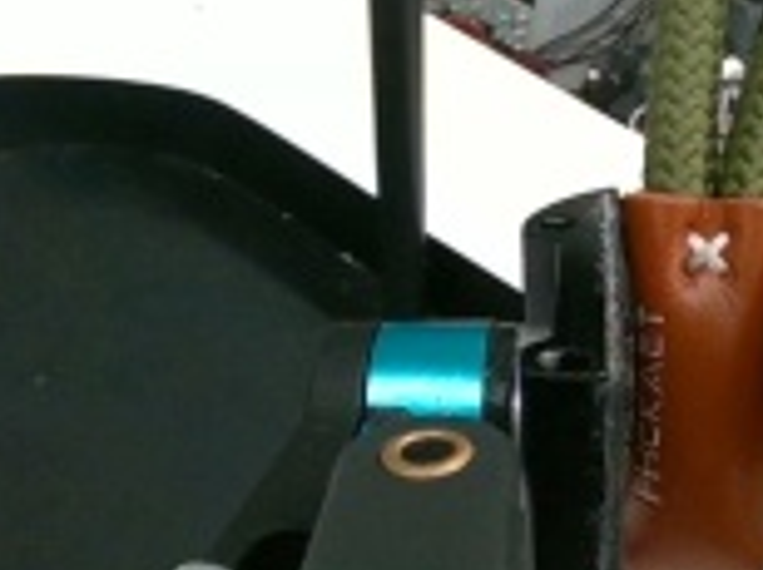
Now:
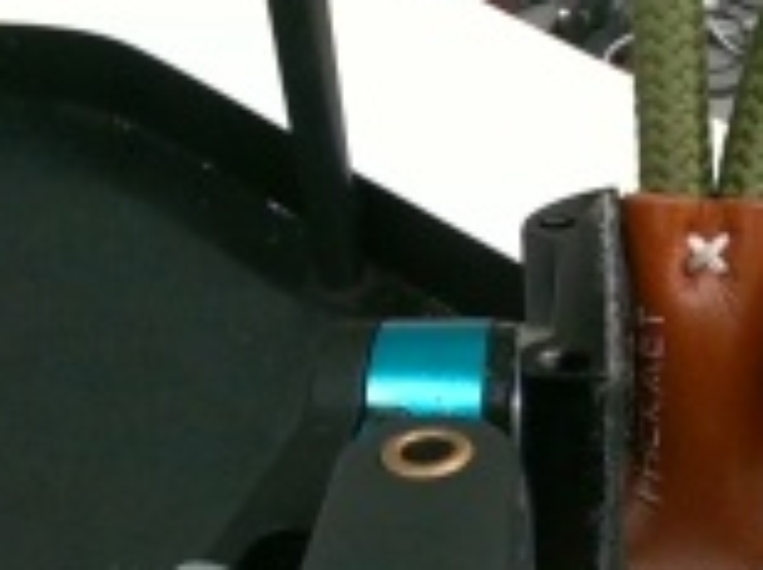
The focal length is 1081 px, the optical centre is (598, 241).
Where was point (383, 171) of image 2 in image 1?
[442, 229]
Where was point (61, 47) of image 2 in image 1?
[161, 102]
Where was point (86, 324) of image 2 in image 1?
[177, 355]
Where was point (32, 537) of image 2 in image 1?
[127, 544]
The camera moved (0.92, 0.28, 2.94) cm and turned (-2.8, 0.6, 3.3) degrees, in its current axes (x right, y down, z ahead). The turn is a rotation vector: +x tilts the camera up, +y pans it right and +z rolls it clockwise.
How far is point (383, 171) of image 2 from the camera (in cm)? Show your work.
In image 1: (442, 229)
Lens distortion: small
Without the rotation = (442, 229) rotated by (2.8, -0.6, -3.3) degrees = (428, 185)
Shift in x = 428 - 383 = 45 px
Pixels from centre = 428 - 598 = -170 px
Depth = (focal length · move right - pixels from centre · move ahead) / shift = (1081 · 0.92 - (-170) · 2.94) / 45 = (994.52 - (-499.8)) / 45 = 1494.32 / 45 = 33.2 cm
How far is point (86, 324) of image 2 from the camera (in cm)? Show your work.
In image 1: (177, 355)
Lens distortion: small
Without the rotation = (177, 355) rotated by (2.8, -0.6, -3.3) degrees = (172, 327)
Shift in x = 172 - 86 = 86 px
Pixels from centre = 172 - 598 = -426 px
Depth = (focal length · move right - pixels from centre · move ahead) / shift = (1081 · 0.92 - (-426) · 2.94) / 86 = (994.52 - (-1252.44)) / 86 = 2246.96 / 86 = 26.1 cm
